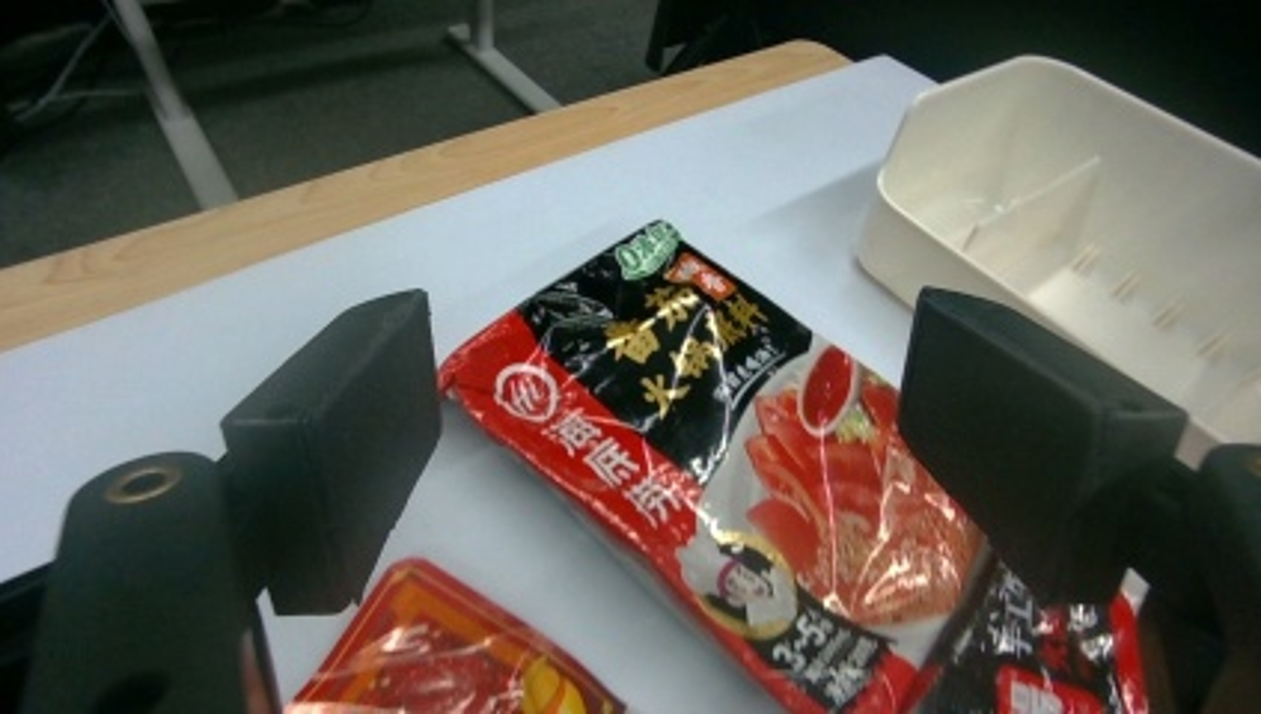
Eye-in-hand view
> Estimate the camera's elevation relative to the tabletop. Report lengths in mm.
around 229 mm
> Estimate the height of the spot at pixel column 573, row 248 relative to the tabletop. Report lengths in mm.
around 0 mm
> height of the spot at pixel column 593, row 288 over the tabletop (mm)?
around 29 mm
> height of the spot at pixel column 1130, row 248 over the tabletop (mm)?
around 34 mm
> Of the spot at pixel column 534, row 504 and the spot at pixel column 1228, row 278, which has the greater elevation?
the spot at pixel column 1228, row 278
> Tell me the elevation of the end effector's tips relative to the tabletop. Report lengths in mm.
around 151 mm
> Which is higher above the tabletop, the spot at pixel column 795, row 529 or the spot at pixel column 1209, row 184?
the spot at pixel column 1209, row 184
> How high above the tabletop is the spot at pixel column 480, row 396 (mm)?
around 27 mm
